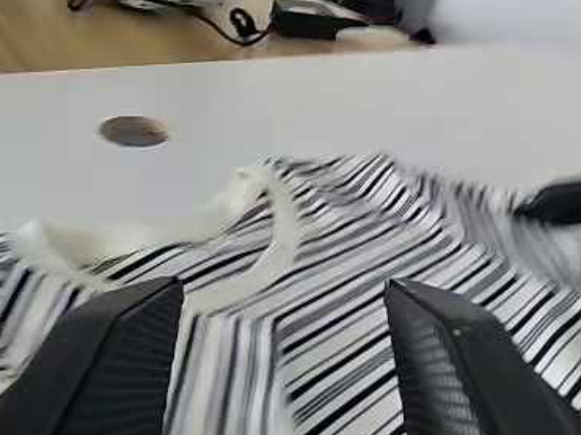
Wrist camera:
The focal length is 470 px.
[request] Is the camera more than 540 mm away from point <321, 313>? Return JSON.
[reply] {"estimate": false}
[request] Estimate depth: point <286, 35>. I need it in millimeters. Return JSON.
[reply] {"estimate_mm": 702}
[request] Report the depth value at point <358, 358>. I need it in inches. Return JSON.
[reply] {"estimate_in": 8.6}
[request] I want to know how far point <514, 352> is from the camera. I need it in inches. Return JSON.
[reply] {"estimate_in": 2.5}
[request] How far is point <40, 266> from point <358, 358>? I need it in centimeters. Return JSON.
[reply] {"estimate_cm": 15.6}
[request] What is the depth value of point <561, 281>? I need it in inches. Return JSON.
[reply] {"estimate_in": 11.1}
